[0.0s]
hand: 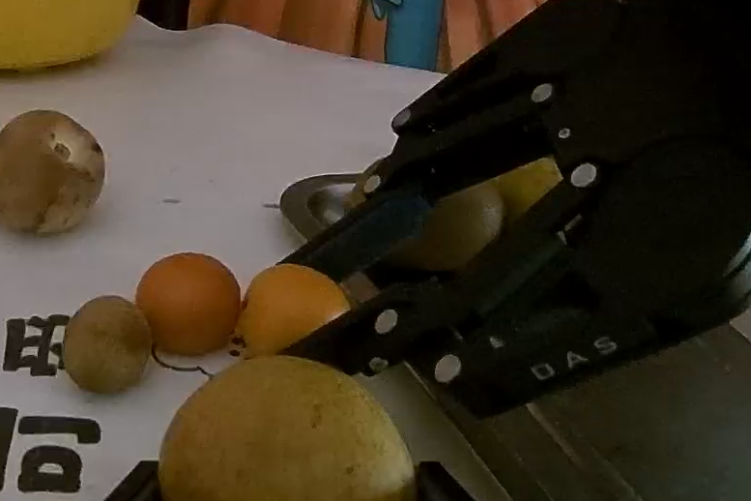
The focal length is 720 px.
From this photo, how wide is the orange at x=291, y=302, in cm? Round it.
3 centimetres
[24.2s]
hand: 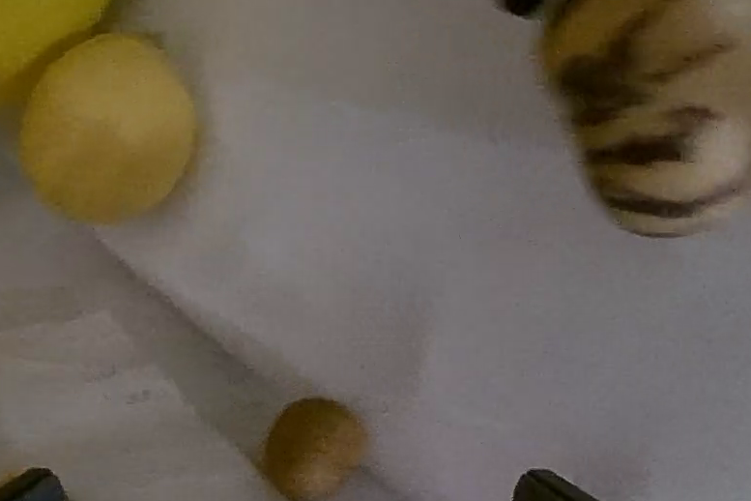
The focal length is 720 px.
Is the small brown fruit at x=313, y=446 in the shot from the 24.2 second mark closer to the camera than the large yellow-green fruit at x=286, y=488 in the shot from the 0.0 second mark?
no
